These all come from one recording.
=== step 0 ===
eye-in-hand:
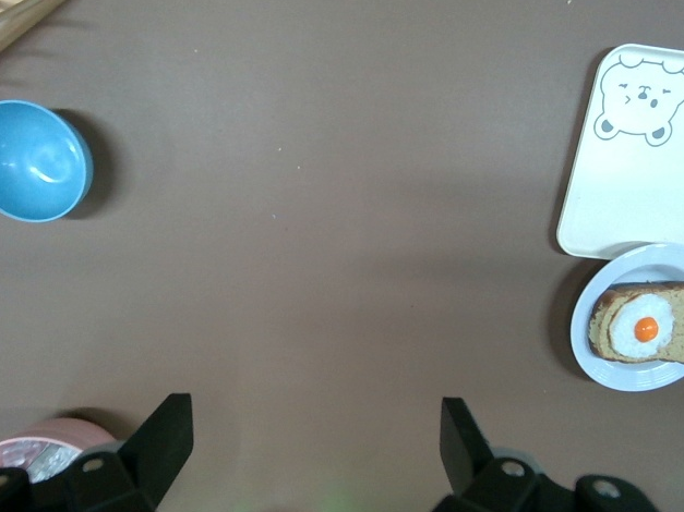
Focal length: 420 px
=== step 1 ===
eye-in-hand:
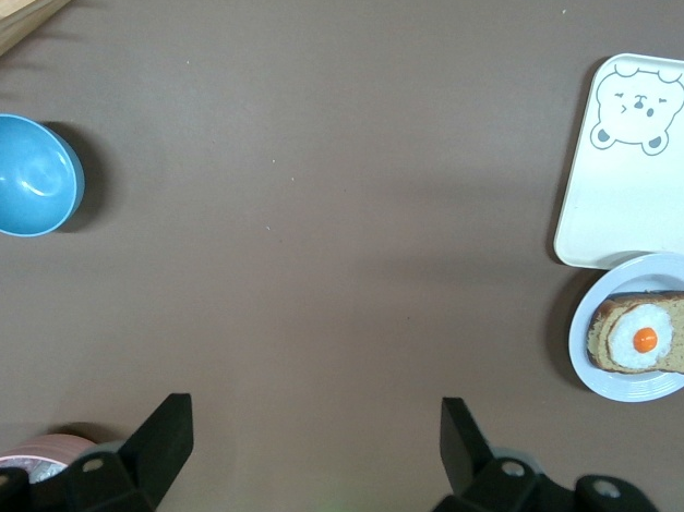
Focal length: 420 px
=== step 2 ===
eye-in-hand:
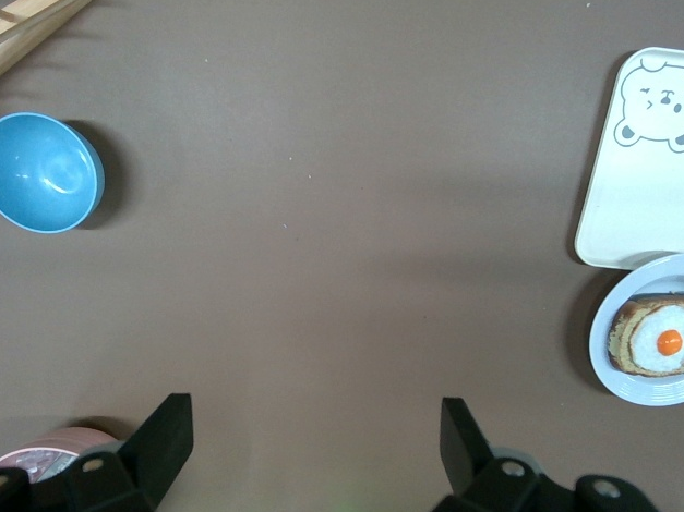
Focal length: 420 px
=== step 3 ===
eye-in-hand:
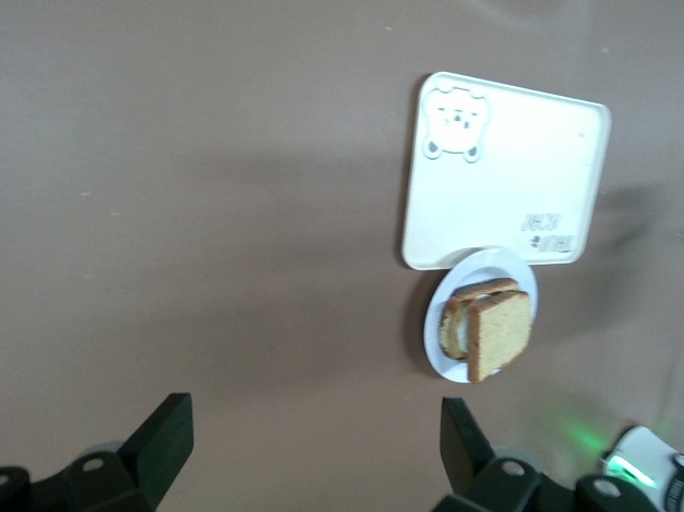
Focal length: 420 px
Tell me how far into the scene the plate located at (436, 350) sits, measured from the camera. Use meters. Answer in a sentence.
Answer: The plate located at (436, 350) sits about 0.628 m away.
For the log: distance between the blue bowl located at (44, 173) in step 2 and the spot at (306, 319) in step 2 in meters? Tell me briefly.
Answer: About 0.374 m apart.
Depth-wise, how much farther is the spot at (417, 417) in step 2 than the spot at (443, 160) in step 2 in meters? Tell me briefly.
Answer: 0.088 m behind.
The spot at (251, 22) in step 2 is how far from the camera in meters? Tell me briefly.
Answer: Approximately 0.493 m.
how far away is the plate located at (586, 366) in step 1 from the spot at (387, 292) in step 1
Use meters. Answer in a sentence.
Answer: The distance is about 0.297 m.
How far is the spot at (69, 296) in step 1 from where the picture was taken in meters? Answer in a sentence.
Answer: It's about 0.562 m away.
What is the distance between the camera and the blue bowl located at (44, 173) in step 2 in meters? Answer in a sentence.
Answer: The depth is 0.517 m.
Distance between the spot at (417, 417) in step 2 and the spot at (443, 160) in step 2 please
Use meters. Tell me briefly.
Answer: Roughly 0.370 m in a straight line.
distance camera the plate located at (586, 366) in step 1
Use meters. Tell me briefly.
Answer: About 0.581 m from the camera.
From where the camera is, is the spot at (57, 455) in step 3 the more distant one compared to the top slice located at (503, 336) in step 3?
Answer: No
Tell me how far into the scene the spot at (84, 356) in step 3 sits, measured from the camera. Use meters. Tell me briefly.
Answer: Roughly 0.455 m from the viewpoint.
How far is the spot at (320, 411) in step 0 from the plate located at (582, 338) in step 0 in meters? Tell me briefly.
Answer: About 0.388 m apart.
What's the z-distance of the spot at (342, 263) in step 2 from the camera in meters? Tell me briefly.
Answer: Looks like 0.563 m.
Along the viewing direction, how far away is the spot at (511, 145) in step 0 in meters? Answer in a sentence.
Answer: I'd say 0.544 m.
